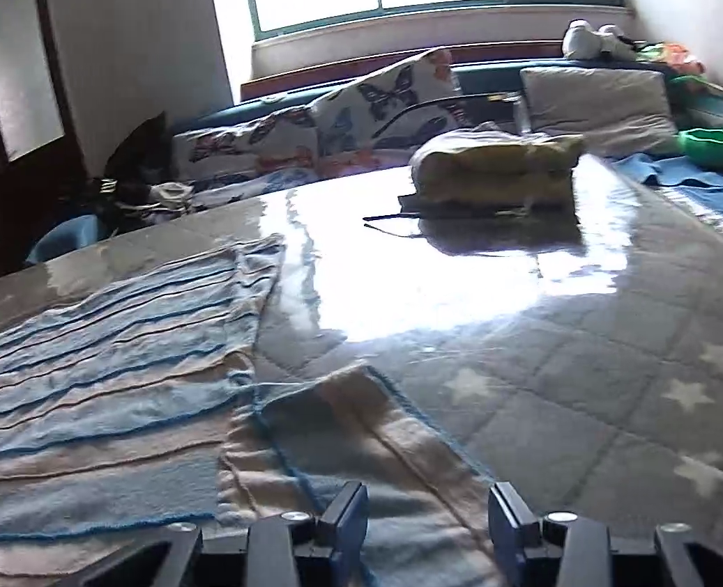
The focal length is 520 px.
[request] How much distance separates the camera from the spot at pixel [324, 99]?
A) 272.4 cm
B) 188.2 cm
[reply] B) 188.2 cm
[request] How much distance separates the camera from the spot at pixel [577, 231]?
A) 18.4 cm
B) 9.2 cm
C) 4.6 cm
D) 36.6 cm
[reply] D) 36.6 cm
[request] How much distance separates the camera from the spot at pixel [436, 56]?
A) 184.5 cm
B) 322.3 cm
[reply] A) 184.5 cm
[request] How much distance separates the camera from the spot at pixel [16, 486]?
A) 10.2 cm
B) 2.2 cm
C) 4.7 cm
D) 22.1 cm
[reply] D) 22.1 cm
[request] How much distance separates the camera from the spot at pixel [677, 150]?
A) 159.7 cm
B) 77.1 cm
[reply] A) 159.7 cm
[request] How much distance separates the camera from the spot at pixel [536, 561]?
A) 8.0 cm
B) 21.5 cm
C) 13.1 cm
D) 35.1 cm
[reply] A) 8.0 cm
